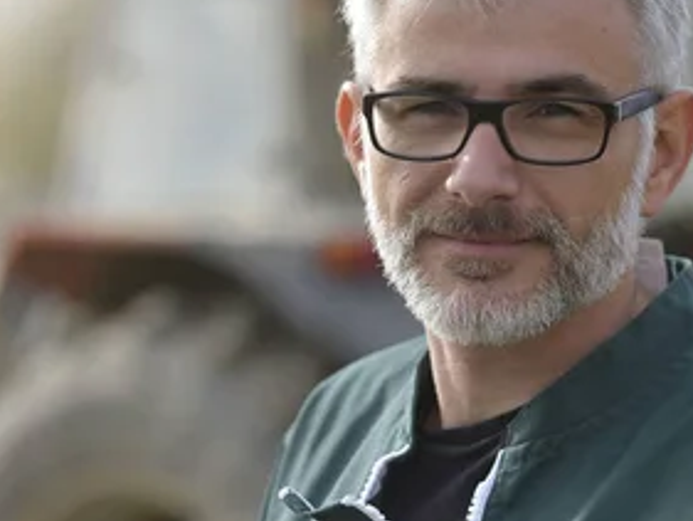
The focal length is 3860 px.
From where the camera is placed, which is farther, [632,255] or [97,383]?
[97,383]

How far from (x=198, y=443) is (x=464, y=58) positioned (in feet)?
14.1

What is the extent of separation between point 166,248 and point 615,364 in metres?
4.72

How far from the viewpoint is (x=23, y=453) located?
25.6 feet

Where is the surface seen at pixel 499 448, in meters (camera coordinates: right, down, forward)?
(0.12, 0.15, 3.05)

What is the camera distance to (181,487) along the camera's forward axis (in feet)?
24.2

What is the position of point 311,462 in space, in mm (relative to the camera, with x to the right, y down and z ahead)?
(-32, 185, 3542)

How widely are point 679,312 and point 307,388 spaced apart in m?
4.19

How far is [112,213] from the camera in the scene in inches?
325

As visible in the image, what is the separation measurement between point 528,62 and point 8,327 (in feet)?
18.0

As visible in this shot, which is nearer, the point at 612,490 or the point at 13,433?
the point at 612,490

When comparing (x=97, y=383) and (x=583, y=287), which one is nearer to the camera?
(x=583, y=287)

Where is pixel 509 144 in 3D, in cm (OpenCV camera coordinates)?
(13, -9, 298)

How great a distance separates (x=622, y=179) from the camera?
119 inches

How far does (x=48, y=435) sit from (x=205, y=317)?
1.43ft

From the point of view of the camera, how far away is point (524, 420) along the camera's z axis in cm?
297

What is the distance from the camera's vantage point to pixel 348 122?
3.38m

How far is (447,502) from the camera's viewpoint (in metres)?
3.13

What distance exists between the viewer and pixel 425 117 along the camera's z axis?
3.04 metres

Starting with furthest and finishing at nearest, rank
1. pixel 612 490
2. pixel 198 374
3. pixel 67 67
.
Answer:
pixel 67 67 > pixel 198 374 > pixel 612 490

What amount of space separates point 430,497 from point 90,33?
216 inches

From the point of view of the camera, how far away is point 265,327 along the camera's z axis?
7.52 metres

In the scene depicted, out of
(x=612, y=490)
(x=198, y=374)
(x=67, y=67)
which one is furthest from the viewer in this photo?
(x=67, y=67)
